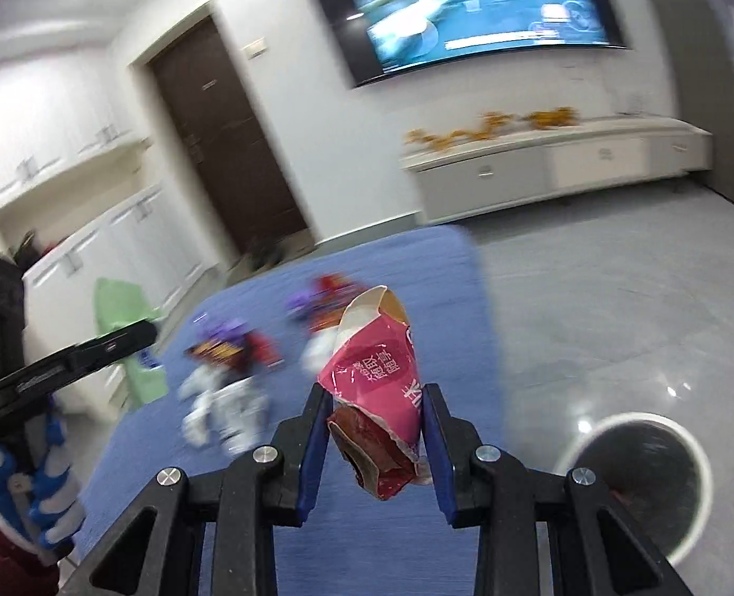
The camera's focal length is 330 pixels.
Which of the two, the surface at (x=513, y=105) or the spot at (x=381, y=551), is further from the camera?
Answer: That would be the surface at (x=513, y=105).
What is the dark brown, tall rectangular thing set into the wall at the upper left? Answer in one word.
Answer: Door
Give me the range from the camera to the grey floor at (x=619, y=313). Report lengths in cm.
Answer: About 78.3 cm.
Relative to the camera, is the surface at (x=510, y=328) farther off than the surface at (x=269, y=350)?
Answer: Yes
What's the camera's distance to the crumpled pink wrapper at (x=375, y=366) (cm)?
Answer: It's about 11.0 cm away.
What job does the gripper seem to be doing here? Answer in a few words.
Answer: Picking up trash
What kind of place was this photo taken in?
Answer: It looks like a living room in a home, with a shiny grey floor.
